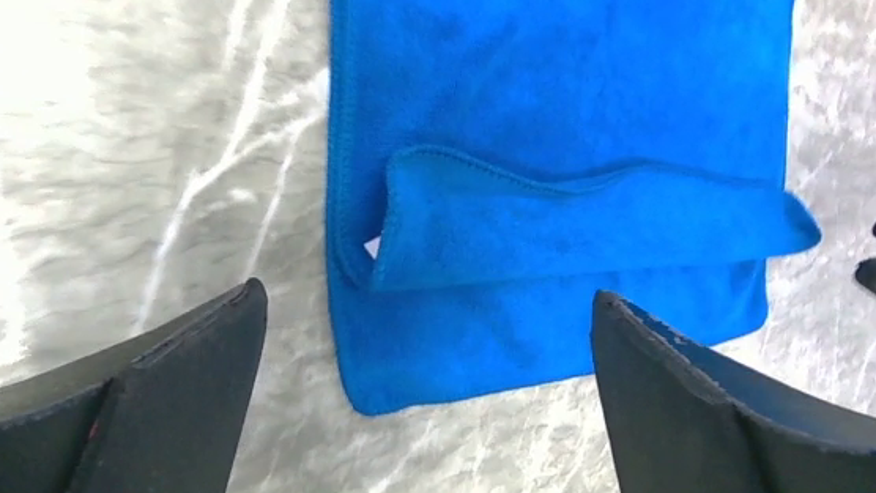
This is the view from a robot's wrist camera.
Right now, the blue towel at (560,19) is 186 mm from the gripper tips.
